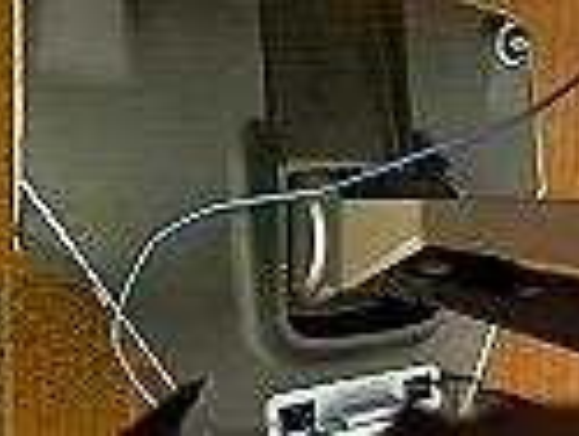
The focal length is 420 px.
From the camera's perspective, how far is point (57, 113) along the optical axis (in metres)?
0.36

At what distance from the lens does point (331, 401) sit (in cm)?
44.5

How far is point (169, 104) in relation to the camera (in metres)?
0.40

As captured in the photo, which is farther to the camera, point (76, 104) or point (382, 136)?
point (382, 136)

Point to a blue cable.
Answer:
(233, 206)

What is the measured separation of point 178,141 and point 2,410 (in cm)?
52.7

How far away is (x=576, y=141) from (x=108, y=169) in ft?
3.83

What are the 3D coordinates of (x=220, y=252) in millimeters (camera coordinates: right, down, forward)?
(-67, 34, 402)

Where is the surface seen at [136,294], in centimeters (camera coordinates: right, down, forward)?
(-13.9, 6.9, 37.6)

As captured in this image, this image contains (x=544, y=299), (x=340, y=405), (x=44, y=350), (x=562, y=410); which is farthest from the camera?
(x=44, y=350)

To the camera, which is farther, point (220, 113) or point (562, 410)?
point (220, 113)

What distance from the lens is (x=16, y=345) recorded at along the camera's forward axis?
61.2 cm

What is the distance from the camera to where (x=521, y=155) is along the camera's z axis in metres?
0.60

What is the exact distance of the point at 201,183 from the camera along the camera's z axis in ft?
1.31

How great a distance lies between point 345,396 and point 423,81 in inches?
15.28

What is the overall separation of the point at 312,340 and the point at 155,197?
0.674ft

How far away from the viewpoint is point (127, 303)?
372 mm

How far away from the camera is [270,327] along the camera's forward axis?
1.358 feet
